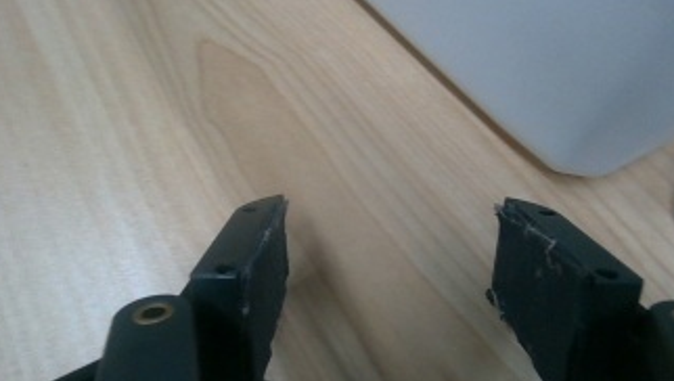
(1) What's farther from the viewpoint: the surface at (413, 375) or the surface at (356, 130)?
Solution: surface at (356, 130)
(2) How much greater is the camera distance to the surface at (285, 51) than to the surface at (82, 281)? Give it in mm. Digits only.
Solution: 37
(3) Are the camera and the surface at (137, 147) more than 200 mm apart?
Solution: No.
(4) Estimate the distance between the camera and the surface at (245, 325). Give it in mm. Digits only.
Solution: 69
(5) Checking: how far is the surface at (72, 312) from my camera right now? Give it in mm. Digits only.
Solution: 109
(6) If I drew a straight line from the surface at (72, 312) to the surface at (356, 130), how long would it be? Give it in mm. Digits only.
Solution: 87
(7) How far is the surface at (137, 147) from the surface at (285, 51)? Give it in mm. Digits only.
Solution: 55
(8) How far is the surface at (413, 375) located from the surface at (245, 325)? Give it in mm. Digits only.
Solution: 47
